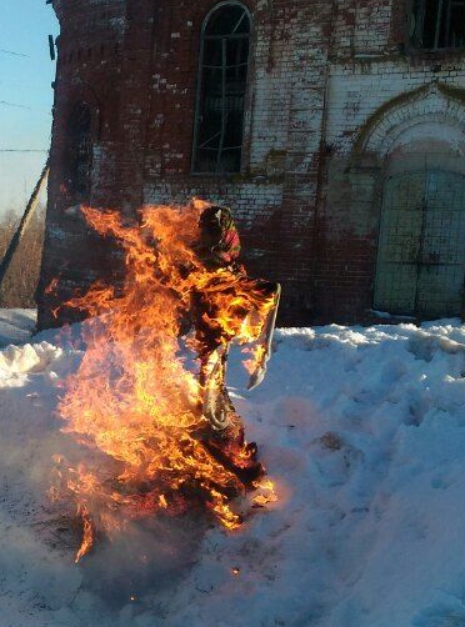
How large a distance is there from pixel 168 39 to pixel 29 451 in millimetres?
9471

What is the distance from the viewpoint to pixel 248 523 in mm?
5515

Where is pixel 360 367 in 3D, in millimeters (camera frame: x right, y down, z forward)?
(1236, 526, 7270)

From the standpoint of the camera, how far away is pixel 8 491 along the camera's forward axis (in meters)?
5.76

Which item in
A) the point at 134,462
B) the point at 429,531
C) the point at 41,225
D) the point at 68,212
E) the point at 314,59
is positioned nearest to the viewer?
the point at 429,531

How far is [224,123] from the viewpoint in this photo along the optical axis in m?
13.3

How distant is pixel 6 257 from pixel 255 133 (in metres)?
7.72

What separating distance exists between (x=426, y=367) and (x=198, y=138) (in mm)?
7682

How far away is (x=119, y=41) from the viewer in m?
14.8

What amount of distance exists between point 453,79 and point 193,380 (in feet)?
25.1

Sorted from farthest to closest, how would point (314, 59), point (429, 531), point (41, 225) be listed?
1. point (41, 225)
2. point (314, 59)
3. point (429, 531)

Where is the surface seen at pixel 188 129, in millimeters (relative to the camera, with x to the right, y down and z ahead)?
(-772, -3188, 13290)

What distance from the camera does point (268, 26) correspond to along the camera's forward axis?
41.6 feet

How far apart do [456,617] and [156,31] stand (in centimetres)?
1217

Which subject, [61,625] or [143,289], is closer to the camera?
[61,625]

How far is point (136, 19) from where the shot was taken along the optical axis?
13673mm

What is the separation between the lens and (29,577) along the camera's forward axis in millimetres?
5113

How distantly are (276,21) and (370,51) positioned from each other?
1.71 meters

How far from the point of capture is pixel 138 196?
44.4ft

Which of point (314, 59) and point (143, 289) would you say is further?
point (314, 59)

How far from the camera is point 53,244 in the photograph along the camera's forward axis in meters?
15.1

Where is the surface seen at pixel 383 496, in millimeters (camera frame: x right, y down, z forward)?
(1103, 1340, 5455)
